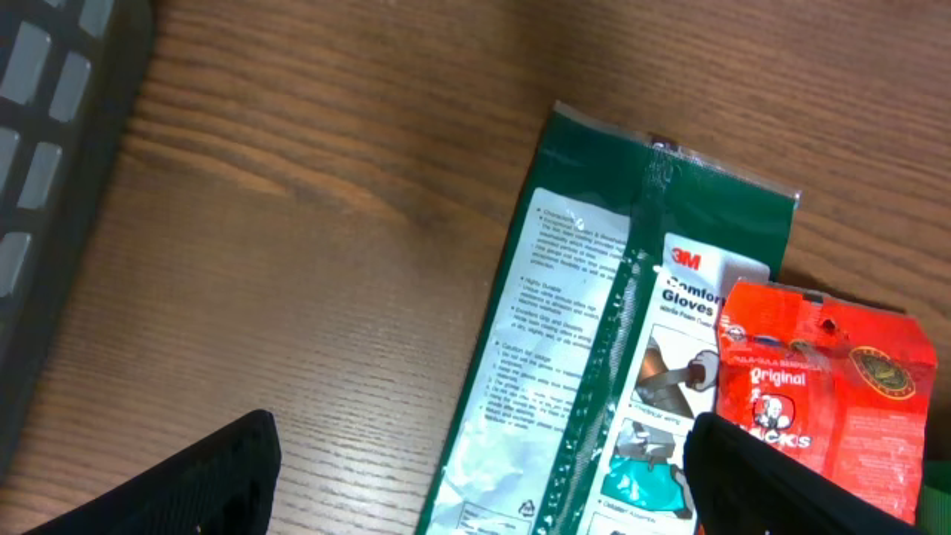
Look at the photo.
> With the gripper held fixed, is a leftward move what the green pack @ x=642, y=229 needs to line up with it? Write 1 for yes and 0 for no.
1
> which way from the gripper is the red snack packet @ x=826, y=358 in the image, left or right?
Right.
> Image-space vertical direction needed to move the green pack @ x=642, y=229 onto the red snack packet @ x=826, y=358: up or down?
Down.
